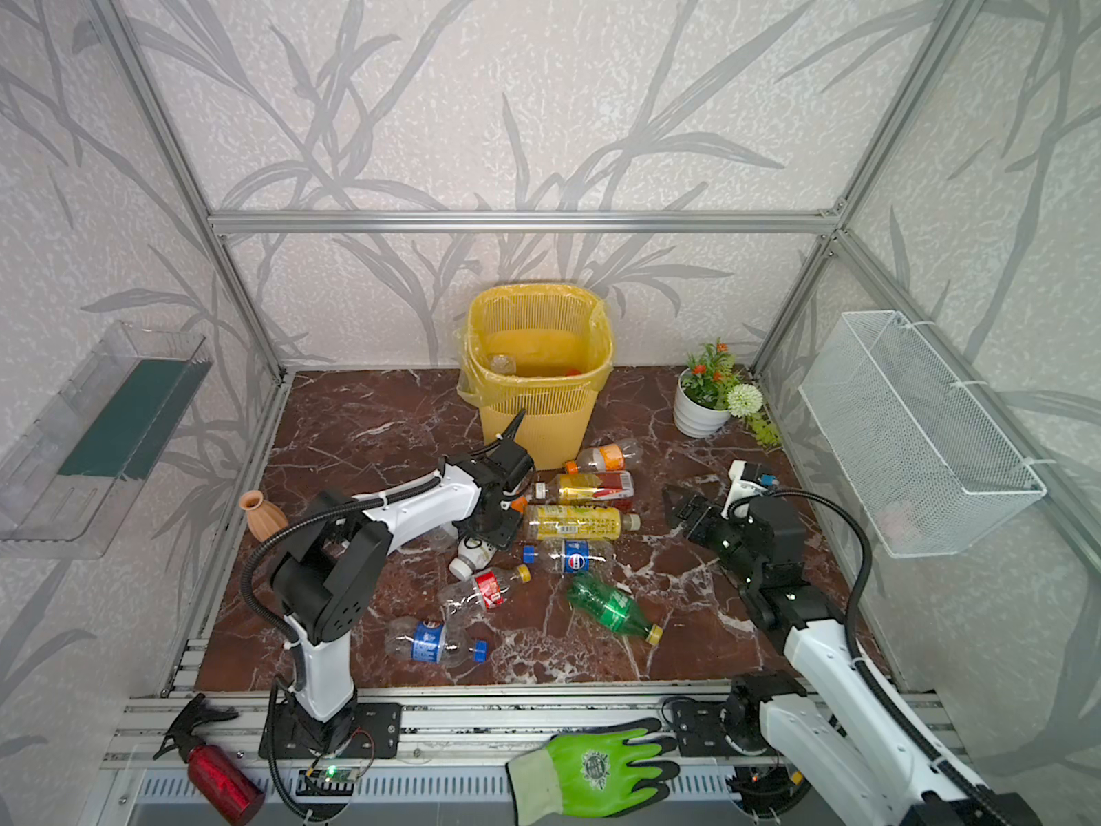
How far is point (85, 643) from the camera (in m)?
0.708
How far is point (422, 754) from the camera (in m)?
0.738
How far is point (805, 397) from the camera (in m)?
0.918
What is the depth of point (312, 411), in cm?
115.5
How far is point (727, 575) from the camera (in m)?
0.725
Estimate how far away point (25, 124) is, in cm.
61.5
